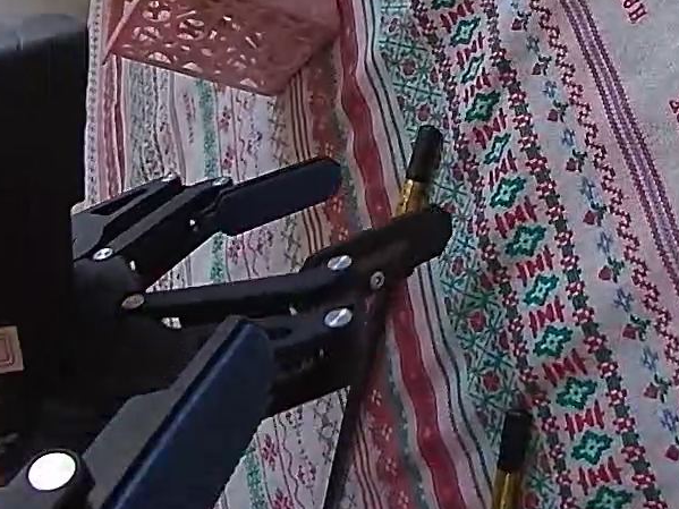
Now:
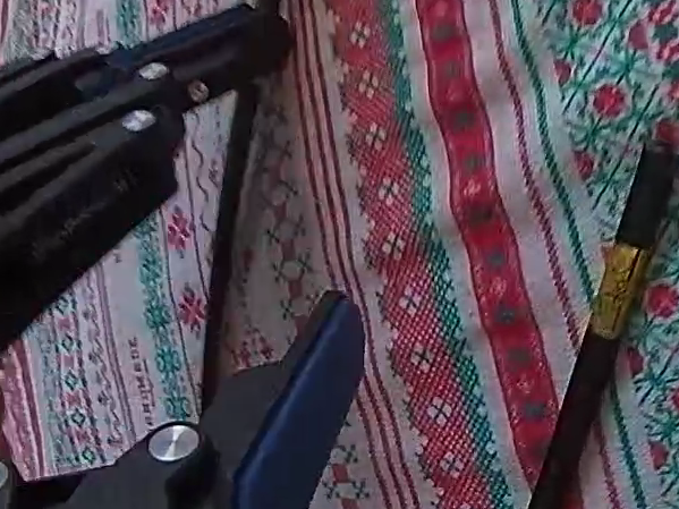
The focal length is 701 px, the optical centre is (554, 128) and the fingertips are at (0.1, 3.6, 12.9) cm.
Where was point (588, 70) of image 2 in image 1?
[480, 361]
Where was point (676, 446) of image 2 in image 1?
out of view
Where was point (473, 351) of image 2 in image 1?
out of view
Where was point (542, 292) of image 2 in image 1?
[470, 496]
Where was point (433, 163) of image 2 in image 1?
[407, 415]
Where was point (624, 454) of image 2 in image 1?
out of view
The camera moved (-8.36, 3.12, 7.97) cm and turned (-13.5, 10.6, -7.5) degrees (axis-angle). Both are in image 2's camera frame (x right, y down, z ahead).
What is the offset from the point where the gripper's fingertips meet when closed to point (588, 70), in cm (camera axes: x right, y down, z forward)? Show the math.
Match in image 1: (480, 361)
Lens distortion: small
With the camera's turn undone = (480, 361) rotated by (13.5, -10.6, 7.5) degrees = (332, 174)
Shift in x = 332 - 588 = -256 px
Pixels from centre = 332 - 554 = -222 px
Depth = (focal length × move right - pixels from centre × move ahead) / shift = (701 × (-8.36) - (-222) × 7.97) / (-256) = (-5860.36 - (-1769.34)) / (-256) = -4091.02 / (-256) = 16.0 cm
Right of the camera = (x - centre x) × depth / focal length = (588 - 554) × 16.0 / 701 = 0.8 cm
Down from the camera = (y - centre y) × depth / focal length = (70 - 128) × 16.0 / 701 = -1.3 cm
Offset = (right, down, depth) - fingertips = (0.8, -1.3, 16.0) - (0.1, 3.6, 12.9) = (0.7, -4.9, 3.1) cm
Between the fingers? no
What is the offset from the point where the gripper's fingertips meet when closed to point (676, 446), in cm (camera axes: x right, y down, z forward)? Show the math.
Match in image 1: out of view, so can't triangulate
Depth by eye ≈ 13.9 cm
Right of the camera ≈ 2.6 cm
Down from the camera ≈ 6.9 cm
Offset = (right, down, depth) - fingertips = (2.6, 6.9, 13.9) - (0.1, 3.6, 12.9) = (2.5, 3.3, 1.0) cm
Between the fingers? no
